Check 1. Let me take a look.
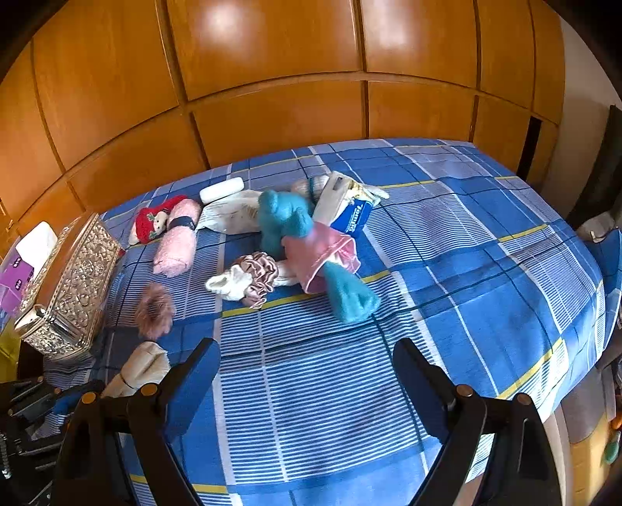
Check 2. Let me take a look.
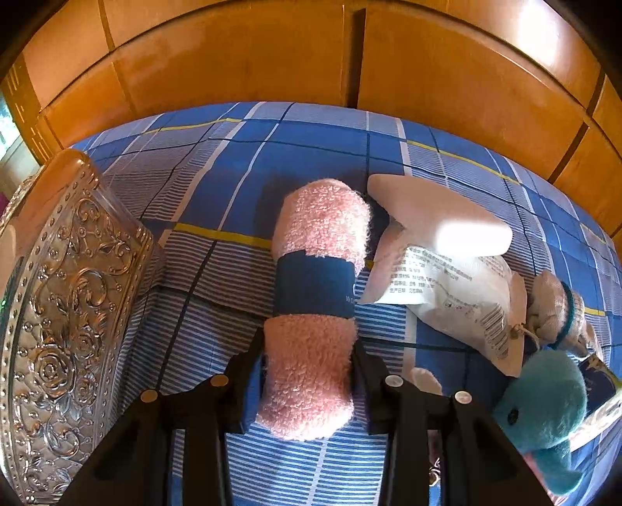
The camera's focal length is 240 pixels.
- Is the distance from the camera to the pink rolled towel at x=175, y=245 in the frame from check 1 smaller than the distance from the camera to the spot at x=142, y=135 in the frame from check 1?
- Yes.
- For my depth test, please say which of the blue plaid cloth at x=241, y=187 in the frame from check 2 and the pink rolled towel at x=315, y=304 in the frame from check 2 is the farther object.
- The blue plaid cloth.
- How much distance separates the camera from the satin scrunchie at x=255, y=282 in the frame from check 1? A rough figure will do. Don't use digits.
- One hundred eighty-eight millimetres.
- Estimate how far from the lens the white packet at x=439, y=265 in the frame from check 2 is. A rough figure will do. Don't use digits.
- One hundred eight millimetres.
